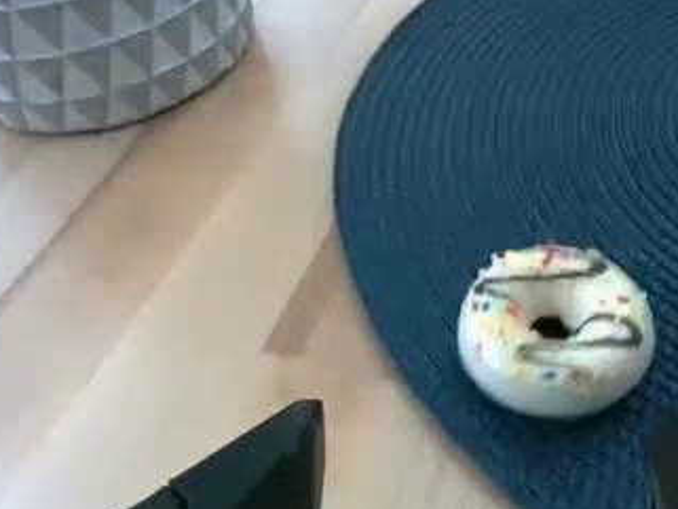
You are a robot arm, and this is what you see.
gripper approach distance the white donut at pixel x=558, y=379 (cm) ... 5.2
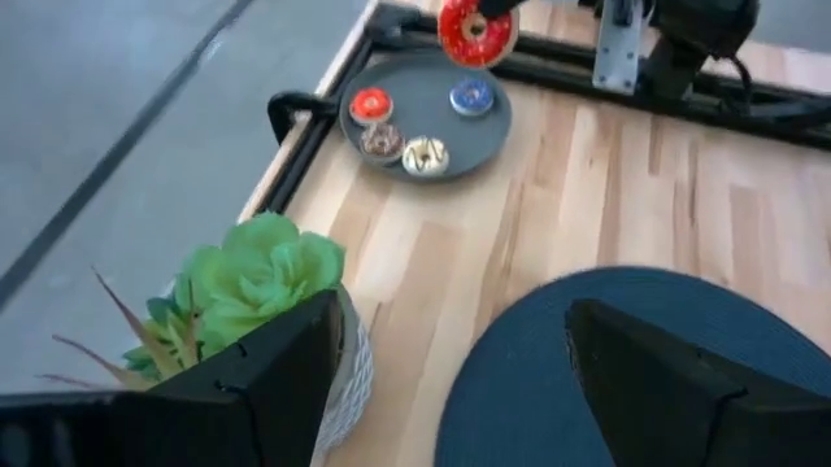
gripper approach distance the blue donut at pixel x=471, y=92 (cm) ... 43.2
